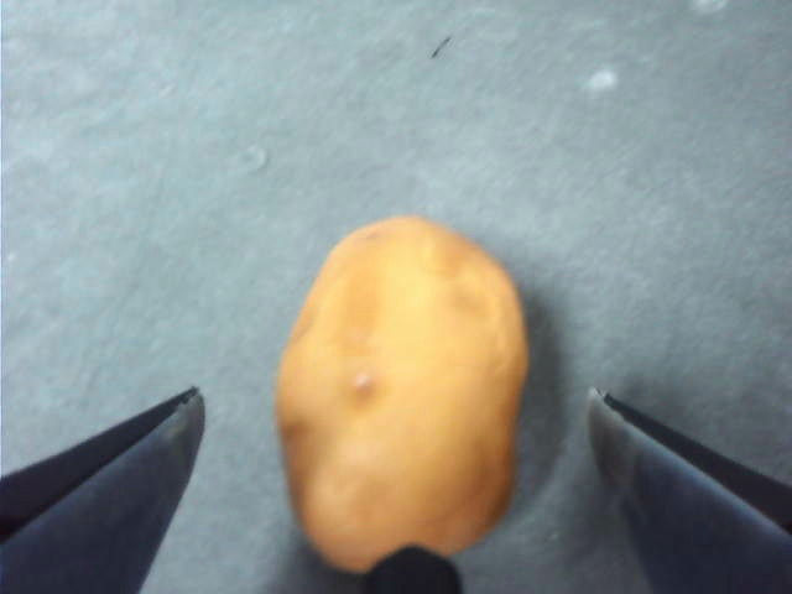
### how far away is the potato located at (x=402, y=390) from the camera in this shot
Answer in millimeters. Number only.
122

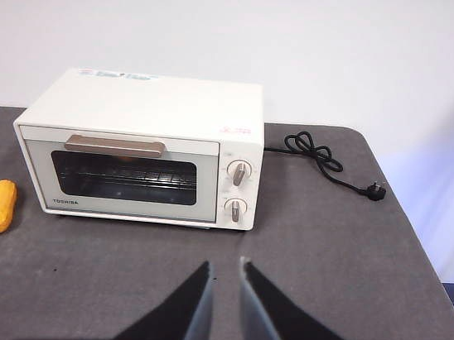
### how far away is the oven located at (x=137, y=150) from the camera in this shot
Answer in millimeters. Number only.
525

